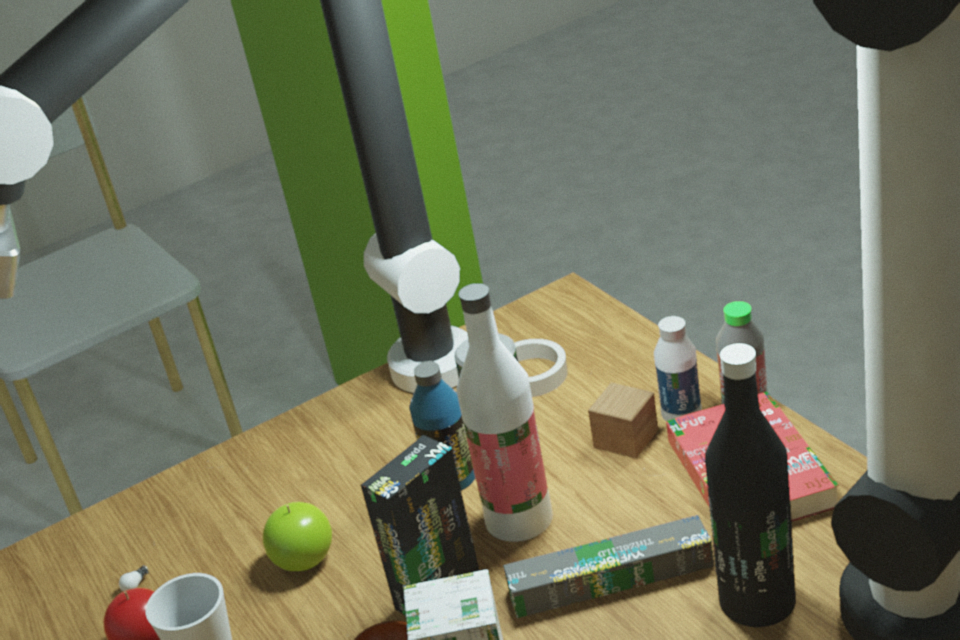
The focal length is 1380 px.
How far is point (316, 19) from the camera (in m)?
2.408
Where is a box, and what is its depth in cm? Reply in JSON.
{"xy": [608, 566], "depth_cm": 139.7}
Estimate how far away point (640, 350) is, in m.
1.768
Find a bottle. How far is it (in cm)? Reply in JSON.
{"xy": [676, 370], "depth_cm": 158.5}
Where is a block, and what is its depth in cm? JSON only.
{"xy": [623, 420], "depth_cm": 156.5}
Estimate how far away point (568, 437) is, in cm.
164.3
